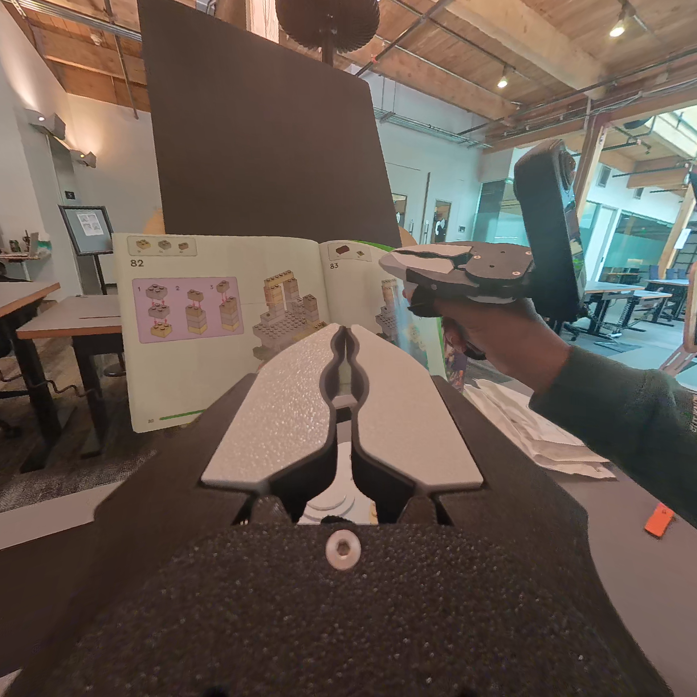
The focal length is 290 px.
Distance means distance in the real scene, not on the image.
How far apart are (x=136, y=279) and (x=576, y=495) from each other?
2.051ft

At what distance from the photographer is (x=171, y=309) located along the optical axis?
26.6 cm

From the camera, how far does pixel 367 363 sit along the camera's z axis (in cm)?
10.0

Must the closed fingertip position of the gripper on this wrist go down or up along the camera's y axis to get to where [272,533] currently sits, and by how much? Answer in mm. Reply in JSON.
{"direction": "down", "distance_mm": 41}

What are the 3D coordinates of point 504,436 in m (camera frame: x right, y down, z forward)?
(0.040, 0.023, 0.075)

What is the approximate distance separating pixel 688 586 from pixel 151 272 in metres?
0.65

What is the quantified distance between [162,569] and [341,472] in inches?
16.99

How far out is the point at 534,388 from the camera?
0.26 metres

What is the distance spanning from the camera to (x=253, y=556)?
1.88 inches

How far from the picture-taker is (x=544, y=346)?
248 millimetres

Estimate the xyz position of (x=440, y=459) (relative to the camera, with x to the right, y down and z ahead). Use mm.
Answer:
(22, 26, 69)

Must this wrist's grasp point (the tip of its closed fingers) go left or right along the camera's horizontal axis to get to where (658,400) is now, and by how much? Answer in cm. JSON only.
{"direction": "right", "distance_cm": 22.9}

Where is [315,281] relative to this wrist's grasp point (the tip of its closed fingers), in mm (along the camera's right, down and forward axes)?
(-36, -66, 187)

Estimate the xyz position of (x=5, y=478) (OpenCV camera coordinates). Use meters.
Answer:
(-1.516, 0.575, 1.293)

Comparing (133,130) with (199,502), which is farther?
(133,130)

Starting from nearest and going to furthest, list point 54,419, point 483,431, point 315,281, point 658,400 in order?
point 483,431
point 658,400
point 315,281
point 54,419

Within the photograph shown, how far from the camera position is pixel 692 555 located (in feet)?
1.17

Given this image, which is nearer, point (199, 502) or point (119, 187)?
point (199, 502)

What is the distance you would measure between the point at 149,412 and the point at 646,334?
6282 mm

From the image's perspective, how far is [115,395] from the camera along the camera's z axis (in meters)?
1.97

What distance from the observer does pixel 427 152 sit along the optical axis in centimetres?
494.6

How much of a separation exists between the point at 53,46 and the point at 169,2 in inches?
237.54

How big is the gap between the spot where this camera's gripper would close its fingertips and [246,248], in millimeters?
209

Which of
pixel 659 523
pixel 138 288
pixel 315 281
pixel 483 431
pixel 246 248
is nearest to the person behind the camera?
pixel 483 431

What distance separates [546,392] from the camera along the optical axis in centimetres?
25.3

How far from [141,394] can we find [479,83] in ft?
19.05

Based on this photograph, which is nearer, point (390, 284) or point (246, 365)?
point (246, 365)
